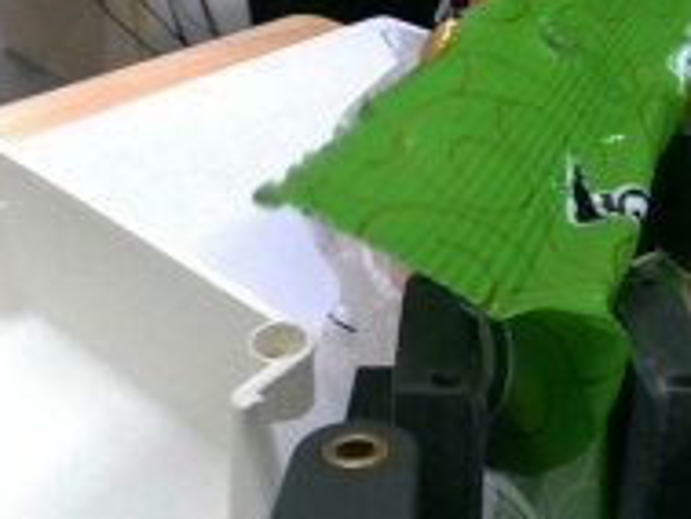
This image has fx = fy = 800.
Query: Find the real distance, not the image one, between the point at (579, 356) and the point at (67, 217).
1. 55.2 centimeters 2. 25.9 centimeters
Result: 2. 25.9 centimeters
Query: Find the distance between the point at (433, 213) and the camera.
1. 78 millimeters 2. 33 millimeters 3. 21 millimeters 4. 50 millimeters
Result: 1. 78 millimeters
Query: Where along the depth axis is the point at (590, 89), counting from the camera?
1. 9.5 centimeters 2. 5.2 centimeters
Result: 1. 9.5 centimeters
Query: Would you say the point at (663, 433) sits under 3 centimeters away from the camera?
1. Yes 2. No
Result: 2. No
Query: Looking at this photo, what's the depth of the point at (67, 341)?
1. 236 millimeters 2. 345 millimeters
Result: 2. 345 millimeters
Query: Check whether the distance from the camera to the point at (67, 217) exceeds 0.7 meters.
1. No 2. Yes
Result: 1. No
